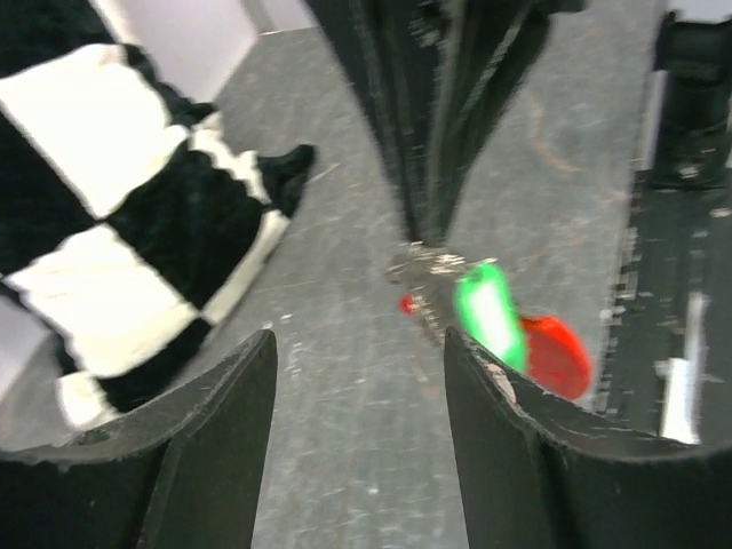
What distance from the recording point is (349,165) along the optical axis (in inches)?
26.83

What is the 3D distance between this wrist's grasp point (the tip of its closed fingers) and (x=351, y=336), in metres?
0.382

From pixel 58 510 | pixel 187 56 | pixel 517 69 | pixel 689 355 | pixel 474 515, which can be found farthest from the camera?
pixel 187 56

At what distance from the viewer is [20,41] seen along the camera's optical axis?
0.460 m

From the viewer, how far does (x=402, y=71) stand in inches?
4.84

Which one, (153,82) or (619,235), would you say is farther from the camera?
(153,82)

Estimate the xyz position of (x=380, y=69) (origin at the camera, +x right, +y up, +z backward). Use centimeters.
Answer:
(0.4, 5.2, -12.6)

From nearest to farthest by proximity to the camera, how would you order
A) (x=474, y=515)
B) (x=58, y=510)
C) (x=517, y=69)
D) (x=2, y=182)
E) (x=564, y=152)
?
1. (x=58, y=510)
2. (x=474, y=515)
3. (x=517, y=69)
4. (x=2, y=182)
5. (x=564, y=152)

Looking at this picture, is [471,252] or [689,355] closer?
[689,355]

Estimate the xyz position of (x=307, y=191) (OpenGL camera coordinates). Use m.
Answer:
(-0.081, 0.114, -0.680)

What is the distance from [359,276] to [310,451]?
198mm

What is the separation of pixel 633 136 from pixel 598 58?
0.495 ft

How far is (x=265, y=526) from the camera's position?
17.60 inches

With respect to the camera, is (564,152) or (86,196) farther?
(564,152)

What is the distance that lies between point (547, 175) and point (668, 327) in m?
0.215

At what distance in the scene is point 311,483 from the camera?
456 mm

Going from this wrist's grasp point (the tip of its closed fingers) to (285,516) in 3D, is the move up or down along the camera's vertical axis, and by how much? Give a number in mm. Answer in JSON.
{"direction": "down", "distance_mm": 201}

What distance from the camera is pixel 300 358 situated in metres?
0.535

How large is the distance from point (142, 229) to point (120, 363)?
146 mm

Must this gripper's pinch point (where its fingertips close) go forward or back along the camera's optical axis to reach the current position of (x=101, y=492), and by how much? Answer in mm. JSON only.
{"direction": "back", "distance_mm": 98}

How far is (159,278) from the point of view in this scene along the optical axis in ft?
1.668

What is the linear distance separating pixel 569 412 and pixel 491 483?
0.022 metres

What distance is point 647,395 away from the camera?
0.404 meters

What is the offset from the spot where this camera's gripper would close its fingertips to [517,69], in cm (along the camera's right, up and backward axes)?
(5.1, 8.4, -0.8)

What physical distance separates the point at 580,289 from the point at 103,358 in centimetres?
49.3

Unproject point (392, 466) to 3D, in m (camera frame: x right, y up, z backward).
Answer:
(0.024, -0.171, -0.441)

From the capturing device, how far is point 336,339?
0.533m
